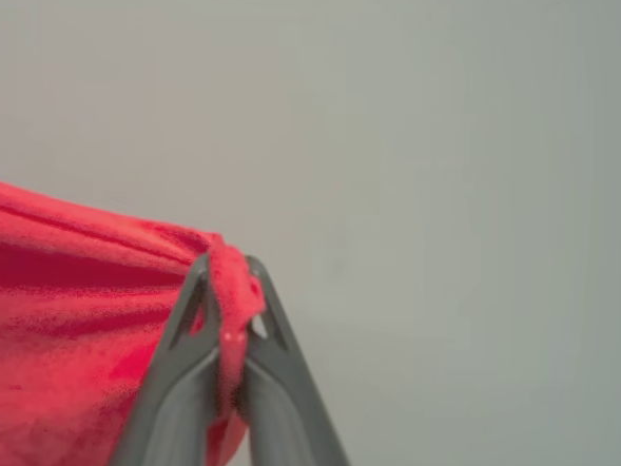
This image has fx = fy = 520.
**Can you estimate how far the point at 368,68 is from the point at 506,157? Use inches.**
Straight line: 4.3 inches.

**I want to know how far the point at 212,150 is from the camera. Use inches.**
The camera is 14.9 inches from the point at 212,150.

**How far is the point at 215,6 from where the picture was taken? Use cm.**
Estimated at 34.4 centimetres.

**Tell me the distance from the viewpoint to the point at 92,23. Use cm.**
Looks like 34.0 centimetres.

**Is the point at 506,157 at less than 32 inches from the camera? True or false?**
True.

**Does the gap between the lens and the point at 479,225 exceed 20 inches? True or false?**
False.

